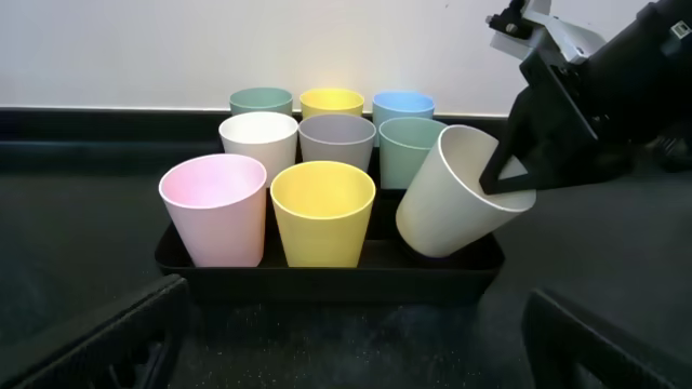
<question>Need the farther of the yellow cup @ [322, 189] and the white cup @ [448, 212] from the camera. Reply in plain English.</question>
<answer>Farther: the yellow cup</answer>
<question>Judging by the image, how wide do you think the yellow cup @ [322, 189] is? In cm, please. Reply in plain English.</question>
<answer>6.5cm</answer>
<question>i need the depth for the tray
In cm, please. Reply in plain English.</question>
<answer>25.5cm from the camera.</answer>
